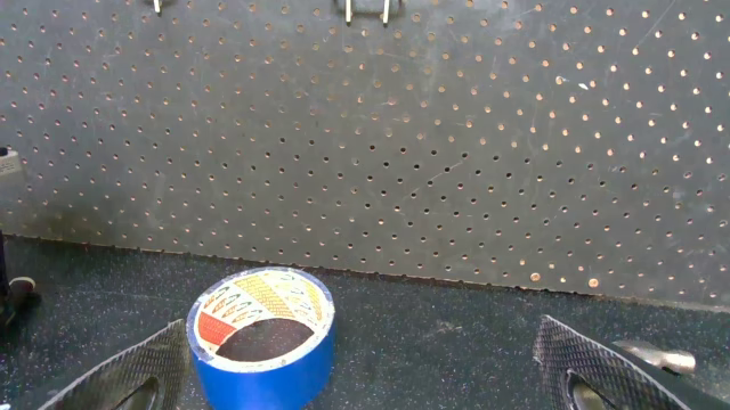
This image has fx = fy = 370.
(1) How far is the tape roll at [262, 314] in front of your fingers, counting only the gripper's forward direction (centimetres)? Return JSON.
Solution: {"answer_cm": 14.4}
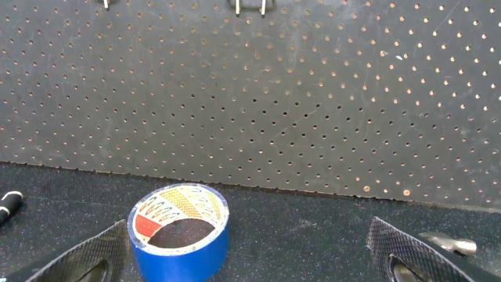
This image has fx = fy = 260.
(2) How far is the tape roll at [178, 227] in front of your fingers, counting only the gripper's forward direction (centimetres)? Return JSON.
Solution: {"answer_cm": 13.3}
